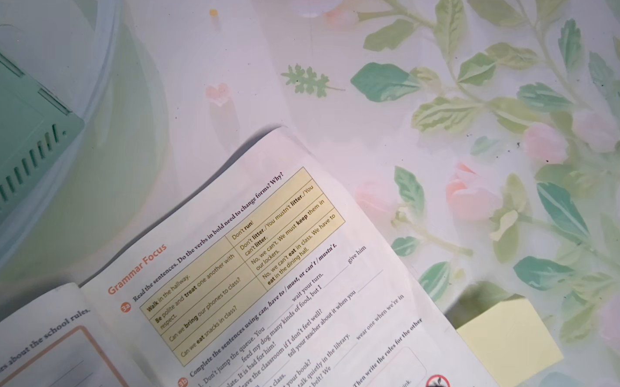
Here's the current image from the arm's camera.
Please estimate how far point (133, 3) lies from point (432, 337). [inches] 12.0 inches
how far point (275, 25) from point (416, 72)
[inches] 4.5 inches
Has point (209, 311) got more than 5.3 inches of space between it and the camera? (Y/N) Y
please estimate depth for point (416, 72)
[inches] 9.5 inches
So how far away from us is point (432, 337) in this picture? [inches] 7.6 inches
